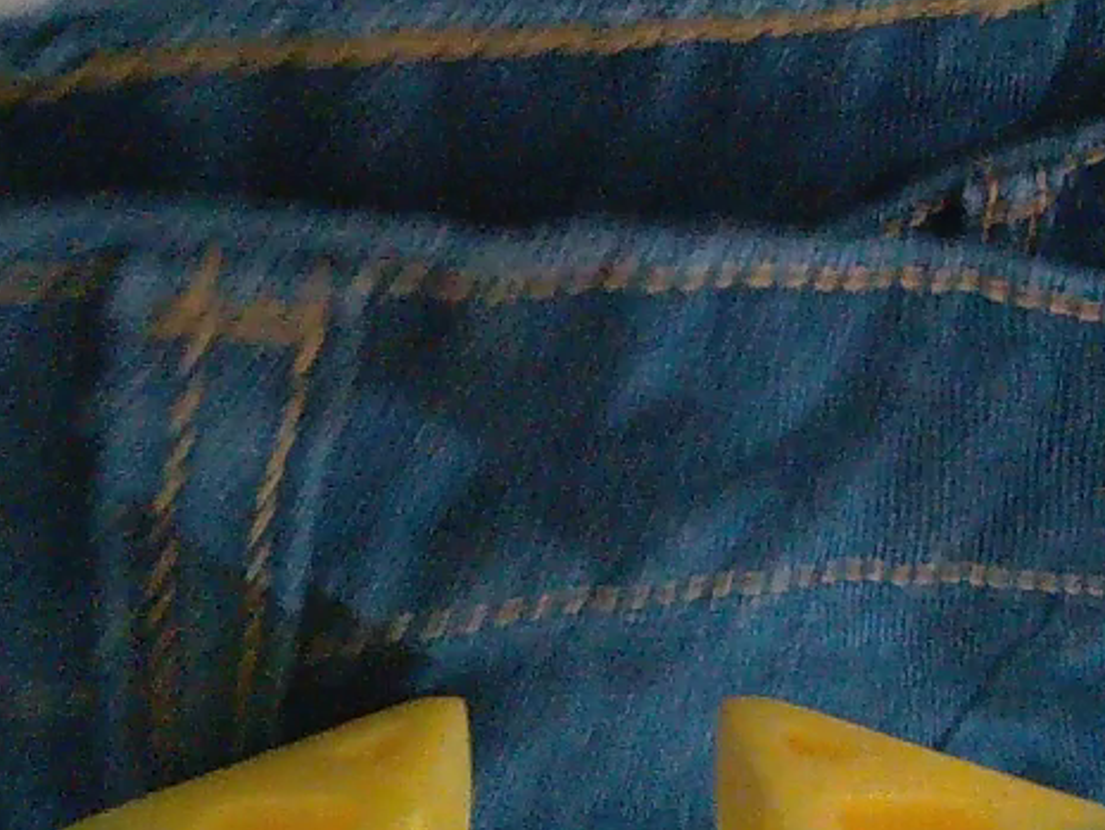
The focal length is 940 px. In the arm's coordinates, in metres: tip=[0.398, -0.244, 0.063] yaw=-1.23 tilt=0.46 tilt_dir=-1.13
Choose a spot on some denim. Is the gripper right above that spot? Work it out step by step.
Denim: pixel (623, 186)
Where the gripper would land: (556, 692)
Gap right in the image ≈ 0.013 m
Gap up in the image ≈ 0.052 m
Image right, in the arm's axes = (cos(yaw), sin(yaw)) = (cos(-1.23), sin(-1.23)) = (0.334, -0.942)
Image up, in the arm's axes = (-sin(yaw), cos(yaw)) = (0.942, 0.334)
Move = gap right · image right + gap up · image up = 0.013 · (0.334, -0.942) + 0.052 · (0.942, 0.334) = (0.053, 0.005) m
New position = tip + move = (0.398, -0.244) + (0.053, 0.005) = (0.451, -0.239) m
Length of the move = √(0.053² + 0.005²) = 0.053 m
Lined up (within 0.02 m)? 0.053 ≥ 0.02, so no
